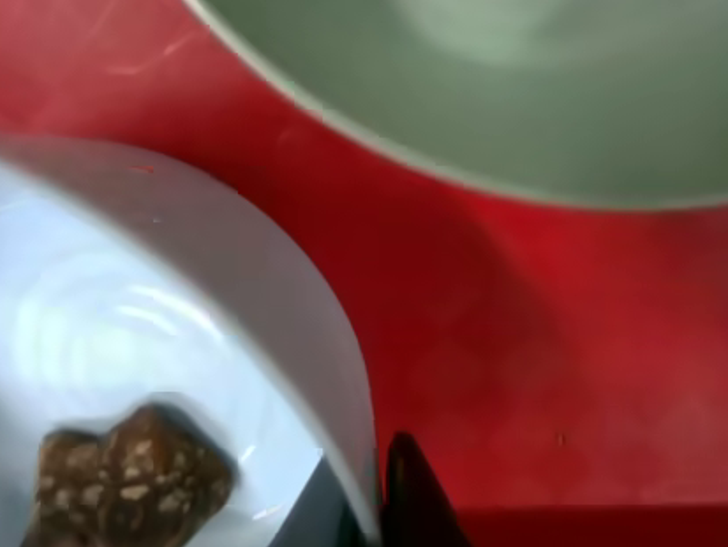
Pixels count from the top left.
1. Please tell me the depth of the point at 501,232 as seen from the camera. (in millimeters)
112 millimeters.
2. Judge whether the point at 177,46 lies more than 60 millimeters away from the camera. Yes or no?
Yes.
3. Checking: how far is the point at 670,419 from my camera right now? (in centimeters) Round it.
13 centimeters.
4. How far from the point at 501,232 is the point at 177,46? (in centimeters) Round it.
7 centimeters.
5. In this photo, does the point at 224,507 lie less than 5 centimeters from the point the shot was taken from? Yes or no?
No.
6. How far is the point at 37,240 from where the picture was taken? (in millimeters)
101 millimeters.
